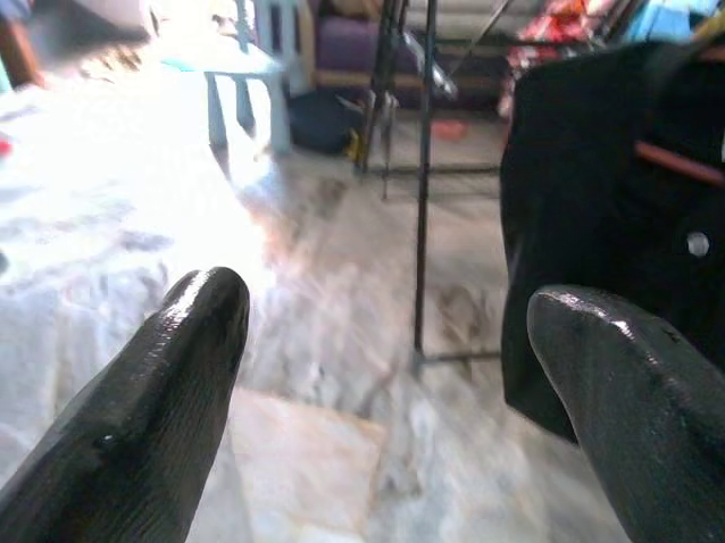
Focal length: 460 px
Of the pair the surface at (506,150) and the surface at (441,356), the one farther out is the surface at (441,356).
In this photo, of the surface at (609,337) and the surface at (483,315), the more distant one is the surface at (483,315).
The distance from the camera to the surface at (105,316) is 106.0 cm.
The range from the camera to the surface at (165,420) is 6.3 cm.
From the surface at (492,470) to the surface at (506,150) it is 64.3 cm.
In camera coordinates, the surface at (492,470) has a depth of 84.1 cm.
